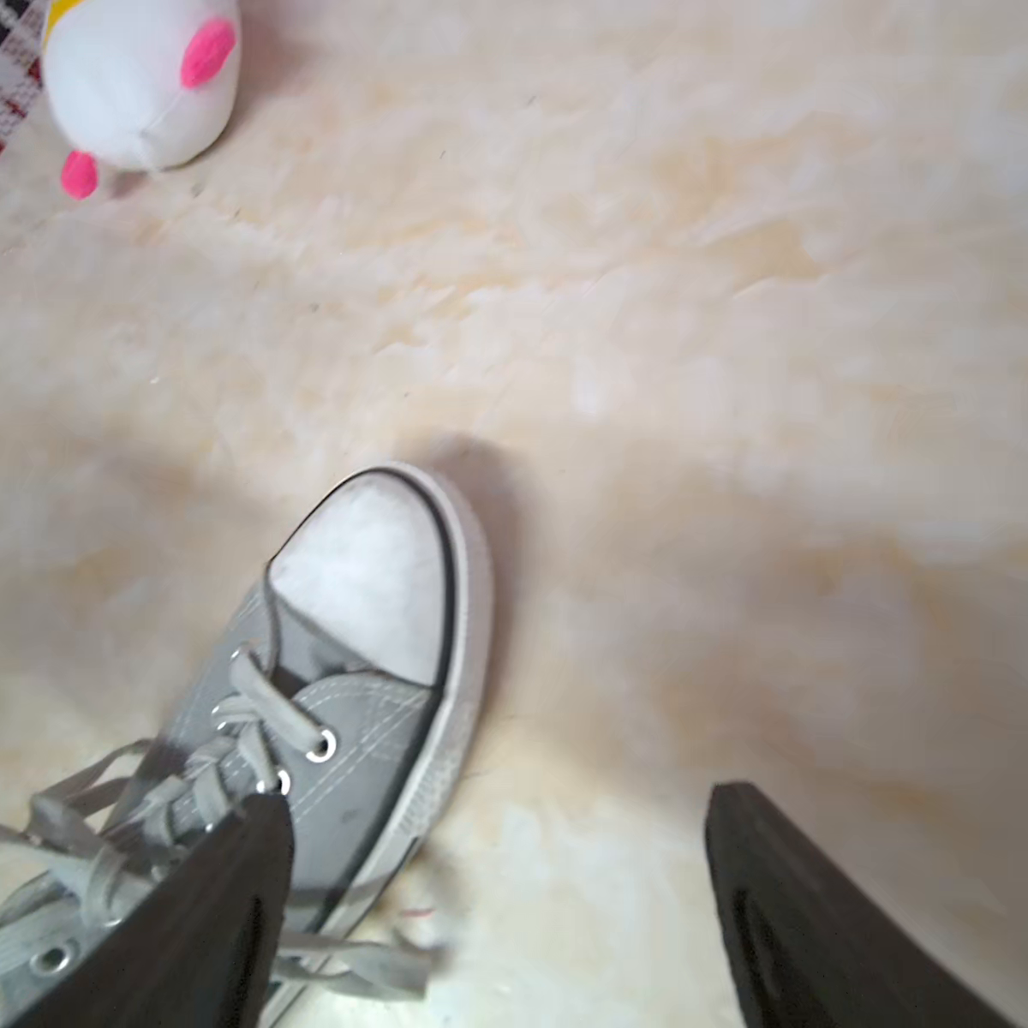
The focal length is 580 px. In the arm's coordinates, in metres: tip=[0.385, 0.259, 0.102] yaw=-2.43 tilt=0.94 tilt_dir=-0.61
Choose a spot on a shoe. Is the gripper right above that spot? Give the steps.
Shoe: at (329, 708)
Spot straight below the gripper: (587, 817)
Gap right in the image ≈ -0.064 m
Gap up in the image ≈ 0.025 m
Image right, in the arm's axes = (cos(yaw), sin(yaw)) = (cos(-2.43), sin(-2.43)) = (-0.757, -0.653)
Image up, in the arm's axes = (-sin(yaw), cos(yaw)) = (0.653, -0.757)
Move = gap right * image right + gap up * image up = -0.064 * (-0.757, -0.653) + 0.025 * (0.653, -0.757) = (0.065, 0.023) m
Target = tip + move = (0.385, 0.259) + (0.065, 0.023) = (0.450, 0.282) m
Length of the move = sqrt(0.065^2 + 0.023^2) = 0.069 m
Lined up (within 0.02 m)? 0.069 >= 0.02, so no
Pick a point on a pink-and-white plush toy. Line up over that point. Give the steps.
Pink-and-white plush toy: at (140, 62)
Spot straight below the gripper: (587, 817)
Gap right in the image ≈ -0.202 m
Gap up in the image ≈ 0.328 m
Image right, in the arm's axes = (cos(yaw), sin(yaw)) = (cos(-2.43), sin(-2.43)) = (-0.757, -0.653)
Image up, in the arm's axes = (-sin(yaw), cos(yaw)) = (0.653, -0.757)
Move = gap right * image right + gap up * image up = -0.202 * (-0.757, -0.653) + 0.328 * (0.653, -0.757) = (0.367, -0.116) m
Target = tip + move = (0.385, 0.259) + (0.367, -0.116) = (0.752, 0.143) m
Length of the move = sqrt(0.367^2 + (-0.116)^2) = 0.385 m
Lined up before moving (within 0.02 m)? 0.385 >= 0.02, so no
